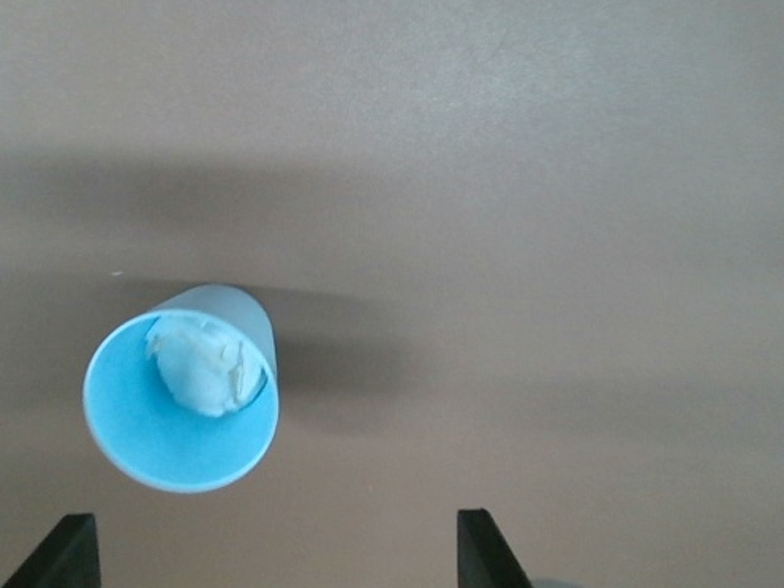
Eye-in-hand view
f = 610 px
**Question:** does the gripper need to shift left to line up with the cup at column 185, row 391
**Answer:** yes

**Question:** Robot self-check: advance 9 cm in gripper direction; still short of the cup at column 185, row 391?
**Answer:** yes

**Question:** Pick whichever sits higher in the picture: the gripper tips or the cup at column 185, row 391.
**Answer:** the cup at column 185, row 391

